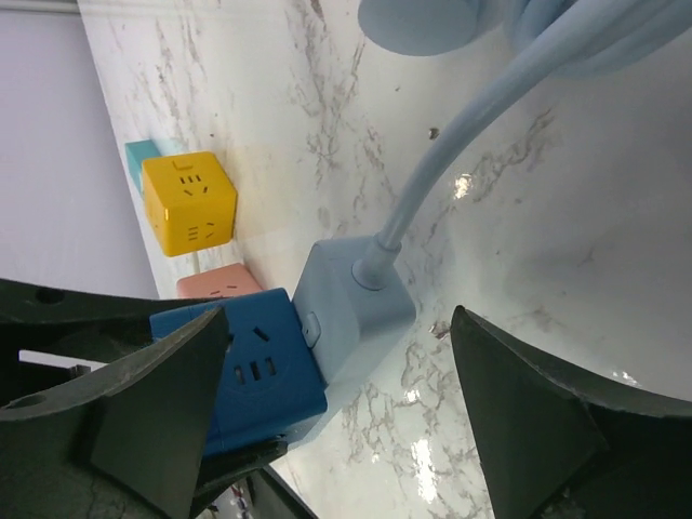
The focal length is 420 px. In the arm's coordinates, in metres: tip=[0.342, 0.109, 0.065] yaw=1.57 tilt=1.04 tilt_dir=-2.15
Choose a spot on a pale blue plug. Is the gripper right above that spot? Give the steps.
Pale blue plug: at (351, 308)
Going straight down, the gripper lands at: (349, 315)
Error right in the picture ~ 0.001 m
Error up in the picture ~ 0.003 m
Picture right, in the arm's axes = (cos(yaw), sin(yaw)) = (cos(1.57), sin(1.57)) = (0.001, 1.000)
Picture up, in the arm's axes = (-sin(yaw), cos(yaw)) = (-1.000, 0.001)
Move = error right * picture right + error up * picture up = 0.001 * (0.001, 1.000) + 0.003 * (-1.000, 0.001) = (-0.003, 0.001) m
New position = tip + move = (0.342, 0.109) + (-0.003, 0.001) = (0.339, 0.110) m
Length of the move = sqrt((-0.003)**2 + 0.001**2) = 0.003 m
Lined up (within 0.02 m)? 0.003 < 0.02, so yes
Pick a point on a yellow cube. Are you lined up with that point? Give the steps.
Yellow cube: at (191, 216)
Going straight down, the gripper lands at: (349, 315)
Error right in the picture ~ -0.224 m
Error up in the picture ~ -0.016 m, after correcting for the viewing angle (in raw pixels, the point is above the landing spot)
Picture right, in the arm's axes = (cos(yaw), sin(yaw)) = (cos(1.57), sin(1.57)) = (0.001, 1.000)
Picture up, in the arm's axes = (-sin(yaw), cos(yaw)) = (-1.000, 0.001)
Move = error right * picture right + error up * picture up = -0.224 * (0.001, 1.000) + (-0.016) * (-1.000, 0.001) = (0.016, -0.224) m
New position = tip + move = (0.342, 0.109) + (0.016, -0.224) = (0.358, -0.115) m
Length of the move = sqrt(0.016**2 + (-0.224)**2) = 0.225 m
Lined up (within 0.02 m)? 0.225 >= 0.02, so no
